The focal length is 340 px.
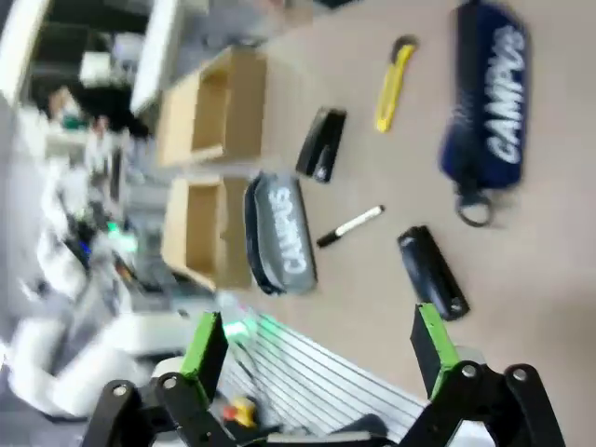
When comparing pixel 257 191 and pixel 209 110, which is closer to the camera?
pixel 257 191

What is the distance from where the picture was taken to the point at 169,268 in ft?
8.54

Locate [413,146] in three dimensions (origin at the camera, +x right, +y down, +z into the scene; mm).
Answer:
(144, -107, 418)

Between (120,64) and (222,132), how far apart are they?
516.9 centimetres

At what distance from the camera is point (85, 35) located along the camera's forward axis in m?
4.44

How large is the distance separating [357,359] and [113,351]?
653 mm

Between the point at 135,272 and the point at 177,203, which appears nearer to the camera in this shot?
the point at 177,203

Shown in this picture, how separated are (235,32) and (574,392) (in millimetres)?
2694

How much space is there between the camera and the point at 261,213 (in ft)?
1.85

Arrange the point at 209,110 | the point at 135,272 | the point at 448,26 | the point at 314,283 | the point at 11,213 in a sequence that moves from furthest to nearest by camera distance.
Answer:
the point at 11,213 > the point at 135,272 > the point at 209,110 > the point at 314,283 > the point at 448,26

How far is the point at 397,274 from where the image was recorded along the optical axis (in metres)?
0.43

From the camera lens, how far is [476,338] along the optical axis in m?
0.34

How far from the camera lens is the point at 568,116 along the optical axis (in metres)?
0.26

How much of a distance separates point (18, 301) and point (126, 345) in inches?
203.80

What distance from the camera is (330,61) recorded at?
0.54 metres

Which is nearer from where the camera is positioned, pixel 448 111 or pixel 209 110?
pixel 448 111

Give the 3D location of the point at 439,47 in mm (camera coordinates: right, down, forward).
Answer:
(179, -239, 377)

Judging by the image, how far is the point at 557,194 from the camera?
276 millimetres

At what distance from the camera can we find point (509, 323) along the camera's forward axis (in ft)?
1.02

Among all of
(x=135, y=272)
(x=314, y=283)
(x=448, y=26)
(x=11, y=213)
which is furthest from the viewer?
(x=11, y=213)

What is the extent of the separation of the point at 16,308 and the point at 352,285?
581.6 centimetres

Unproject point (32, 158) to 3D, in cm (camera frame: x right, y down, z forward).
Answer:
(-442.1, -114.5, 419.5)

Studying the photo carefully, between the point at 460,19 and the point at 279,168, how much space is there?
43.4cm
